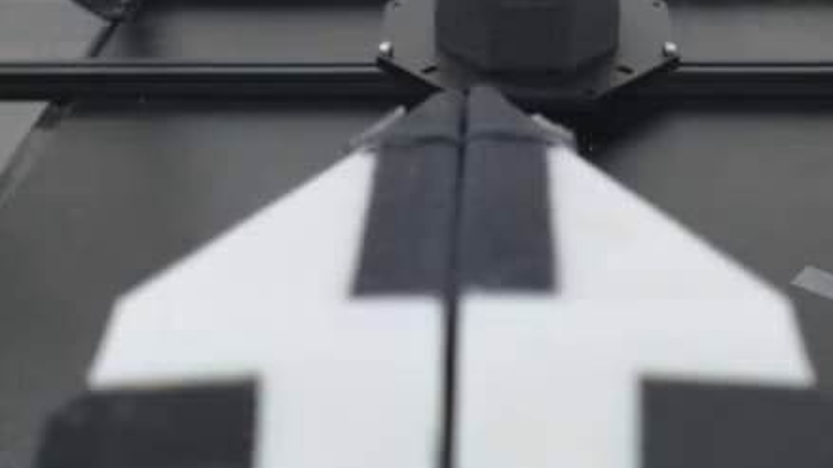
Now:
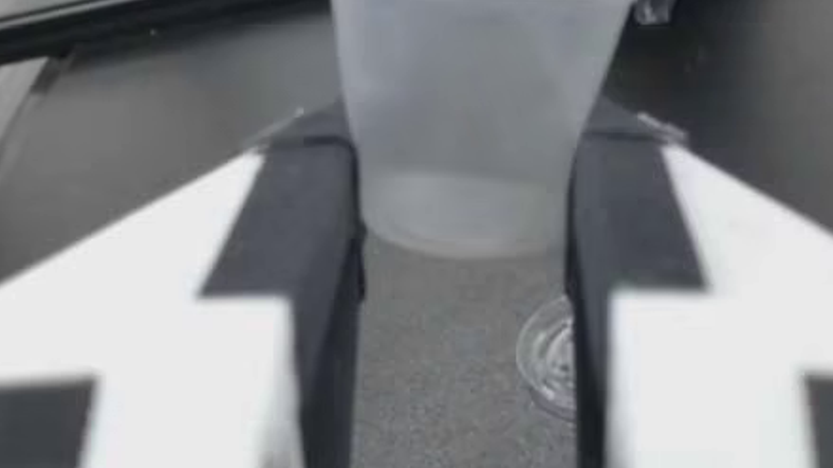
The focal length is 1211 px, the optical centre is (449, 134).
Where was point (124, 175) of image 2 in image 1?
[122, 208]
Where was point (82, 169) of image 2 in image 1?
[87, 198]
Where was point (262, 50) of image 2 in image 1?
[235, 133]
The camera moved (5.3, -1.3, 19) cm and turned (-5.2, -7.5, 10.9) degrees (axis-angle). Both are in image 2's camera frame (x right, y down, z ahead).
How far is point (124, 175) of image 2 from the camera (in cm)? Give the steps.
Same point in image 1: (122, 208)
Lens distortion: small
With the camera's turn undone = (122, 208) rotated by (5.2, 7.5, -10.9) degrees = (296, 142)
Parallax in x = 296 - 124 = 172 px
Pixels from centre = 296 - 449 = -153 px
Depth = (focal length * move right - pixels from centre * move ahead) / parallax = (1211 * 5.3 - (-153) * 19) / 172 = (6418.3 - (-2907)) / 172 = 9325.3 / 172 = 54.2 cm
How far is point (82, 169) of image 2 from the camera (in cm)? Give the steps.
Same point in image 1: (87, 198)
Lens distortion: small
With the camera's turn undone = (87, 198) rotated by (5.2, 7.5, -10.9) degrees = (262, 139)
Parallax in x = 262 - 82 = 180 px
Pixels from centre = 262 - 449 = -187 px
Depth = (focal length * move right - pixels from centre * move ahead) / parallax = (1211 * 5.3 - (-187) * 19) / 180 = (6418.3 - (-3553)) / 180 = 9971.3 / 180 = 55.4 cm
